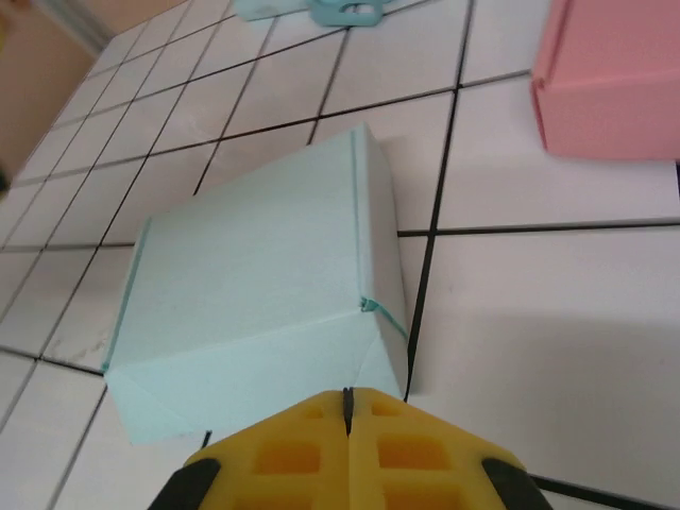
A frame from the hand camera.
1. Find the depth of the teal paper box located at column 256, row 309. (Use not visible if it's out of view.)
approx. 7.0 in
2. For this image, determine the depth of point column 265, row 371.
approx. 6.9 in
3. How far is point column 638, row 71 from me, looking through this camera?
approx. 5.8 in
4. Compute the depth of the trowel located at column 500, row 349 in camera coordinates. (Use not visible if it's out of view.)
not visible
